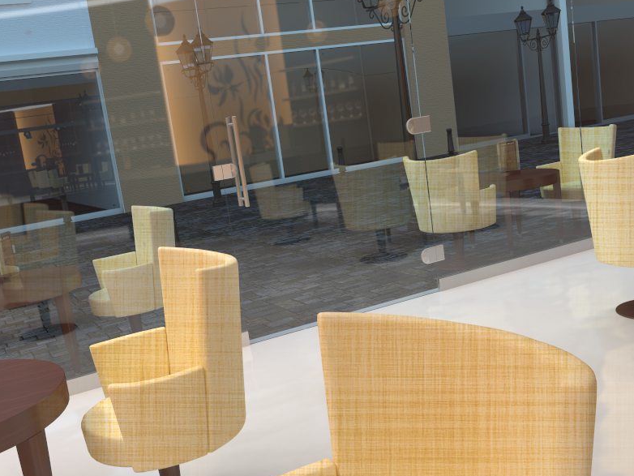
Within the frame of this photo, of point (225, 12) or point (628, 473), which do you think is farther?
point (225, 12)

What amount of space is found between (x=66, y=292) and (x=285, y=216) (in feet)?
5.09

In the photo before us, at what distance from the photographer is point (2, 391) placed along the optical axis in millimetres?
2476

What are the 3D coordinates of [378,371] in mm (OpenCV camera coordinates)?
(139, 304, 1638)

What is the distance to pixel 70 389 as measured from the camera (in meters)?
4.37

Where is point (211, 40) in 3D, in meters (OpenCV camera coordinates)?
(-0.68, -1.28, 4.63)

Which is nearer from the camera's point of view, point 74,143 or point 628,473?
point 628,473

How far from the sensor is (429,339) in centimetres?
158

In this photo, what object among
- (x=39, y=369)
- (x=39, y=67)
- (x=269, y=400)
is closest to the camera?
(x=39, y=369)

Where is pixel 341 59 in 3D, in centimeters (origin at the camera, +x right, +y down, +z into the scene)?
(17, -126, 510)

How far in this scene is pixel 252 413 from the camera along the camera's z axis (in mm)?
3733

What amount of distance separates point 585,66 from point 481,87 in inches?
44.8

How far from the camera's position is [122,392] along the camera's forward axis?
2.37m

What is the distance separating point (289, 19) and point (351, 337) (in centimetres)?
368

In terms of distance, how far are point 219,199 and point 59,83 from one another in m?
1.22

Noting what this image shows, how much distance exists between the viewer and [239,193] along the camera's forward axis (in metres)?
4.81

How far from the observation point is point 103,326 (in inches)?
175

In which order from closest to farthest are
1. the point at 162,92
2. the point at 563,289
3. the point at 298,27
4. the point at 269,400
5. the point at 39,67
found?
the point at 269,400 → the point at 39,67 → the point at 162,92 → the point at 298,27 → the point at 563,289

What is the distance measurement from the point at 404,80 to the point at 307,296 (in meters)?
1.75

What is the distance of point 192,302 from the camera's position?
300cm

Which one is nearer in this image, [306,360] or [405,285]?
[306,360]

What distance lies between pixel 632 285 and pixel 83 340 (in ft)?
12.3

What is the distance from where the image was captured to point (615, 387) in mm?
3505
